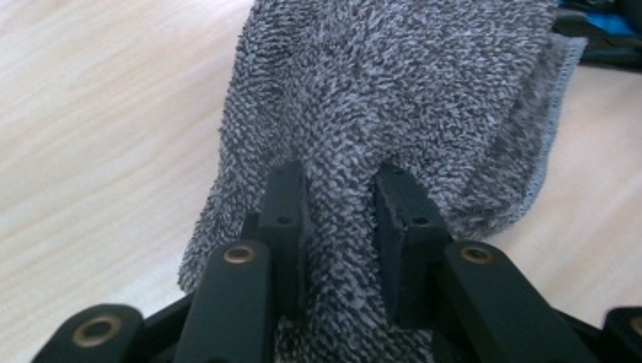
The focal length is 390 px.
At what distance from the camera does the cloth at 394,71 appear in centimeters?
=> 9.8 cm
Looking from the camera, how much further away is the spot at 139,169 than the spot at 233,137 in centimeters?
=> 6.8 cm
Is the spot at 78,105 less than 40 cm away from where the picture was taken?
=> yes
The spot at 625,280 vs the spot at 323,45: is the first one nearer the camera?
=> no
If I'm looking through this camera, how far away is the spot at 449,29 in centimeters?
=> 10.2 cm
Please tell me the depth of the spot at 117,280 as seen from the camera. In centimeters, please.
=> 16.0 cm
